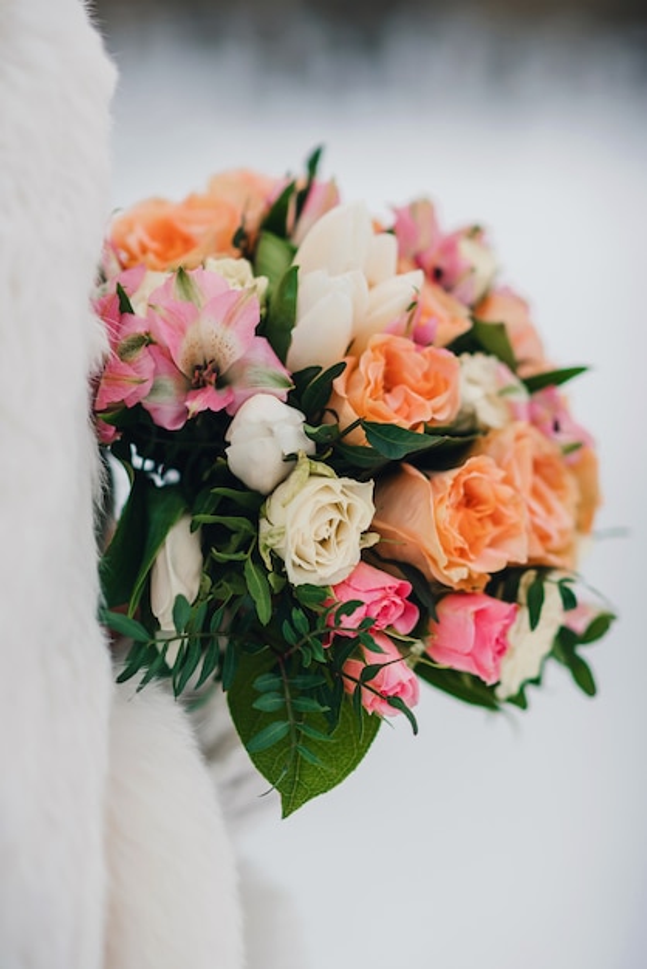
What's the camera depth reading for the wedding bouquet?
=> Close to 590 mm.
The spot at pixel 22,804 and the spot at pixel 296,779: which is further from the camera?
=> The farther one is the spot at pixel 296,779.
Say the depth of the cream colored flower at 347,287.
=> Looks like 589 mm.
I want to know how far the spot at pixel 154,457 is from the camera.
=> The camera is 608 mm from the spot at pixel 154,457.
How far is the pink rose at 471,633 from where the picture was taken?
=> About 603 mm from the camera.
